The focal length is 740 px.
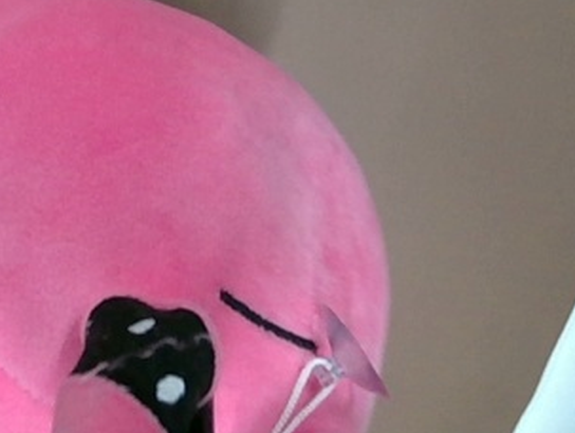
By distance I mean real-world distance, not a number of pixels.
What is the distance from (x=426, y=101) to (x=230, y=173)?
0.219m

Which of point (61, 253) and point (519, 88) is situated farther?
point (519, 88)

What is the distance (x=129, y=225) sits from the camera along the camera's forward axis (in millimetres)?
265

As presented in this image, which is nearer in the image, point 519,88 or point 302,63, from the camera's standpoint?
point 302,63

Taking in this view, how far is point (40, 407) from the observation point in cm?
23.6

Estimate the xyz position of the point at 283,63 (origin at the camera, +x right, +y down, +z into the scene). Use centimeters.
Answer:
(-0.3, -9.3, 44.2)

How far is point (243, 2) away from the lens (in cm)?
42.4

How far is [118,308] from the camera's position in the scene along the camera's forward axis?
0.500ft

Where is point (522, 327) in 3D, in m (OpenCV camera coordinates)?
(0.164, 0.077, 0.553)

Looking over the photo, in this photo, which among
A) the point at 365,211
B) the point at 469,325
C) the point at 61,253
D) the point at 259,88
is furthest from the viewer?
the point at 469,325

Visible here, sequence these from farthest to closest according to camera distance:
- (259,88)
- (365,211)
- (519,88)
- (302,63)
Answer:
(519,88), (302,63), (259,88), (365,211)

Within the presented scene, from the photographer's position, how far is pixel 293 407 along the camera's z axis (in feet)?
0.786

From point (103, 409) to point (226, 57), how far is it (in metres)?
0.264

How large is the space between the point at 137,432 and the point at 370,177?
38.1 cm

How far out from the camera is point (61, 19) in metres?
0.339

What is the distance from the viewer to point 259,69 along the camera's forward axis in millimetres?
369

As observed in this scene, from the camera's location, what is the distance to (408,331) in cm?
53.1

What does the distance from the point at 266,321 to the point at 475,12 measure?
28.6 centimetres

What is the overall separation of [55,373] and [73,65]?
0.154 metres

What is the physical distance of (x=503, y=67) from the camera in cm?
47.8

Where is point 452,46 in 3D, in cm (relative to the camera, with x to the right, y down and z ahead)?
(10.2, -10.7, 46.5)

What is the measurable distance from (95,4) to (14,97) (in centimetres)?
7.8

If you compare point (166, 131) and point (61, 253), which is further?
point (166, 131)
